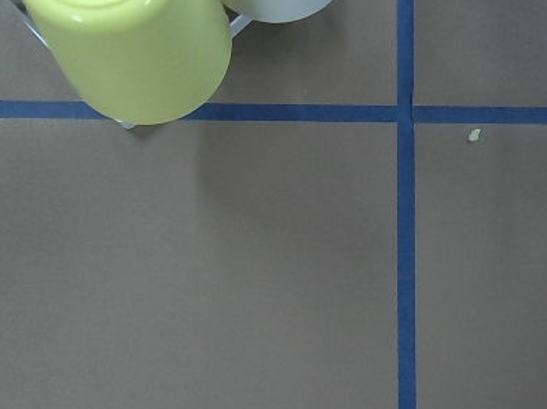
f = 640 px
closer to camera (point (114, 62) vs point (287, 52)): point (114, 62)
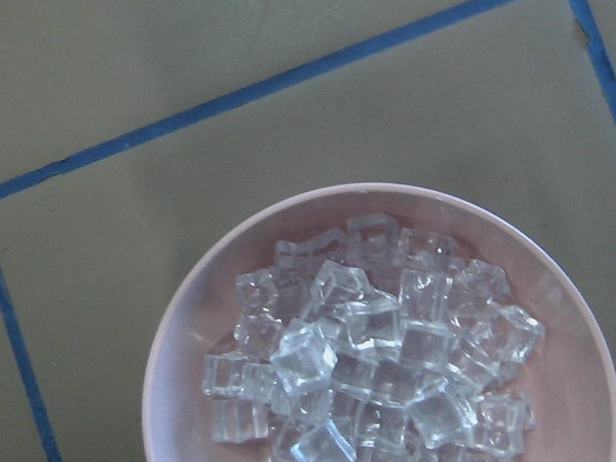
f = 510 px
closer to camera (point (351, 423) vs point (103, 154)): point (351, 423)
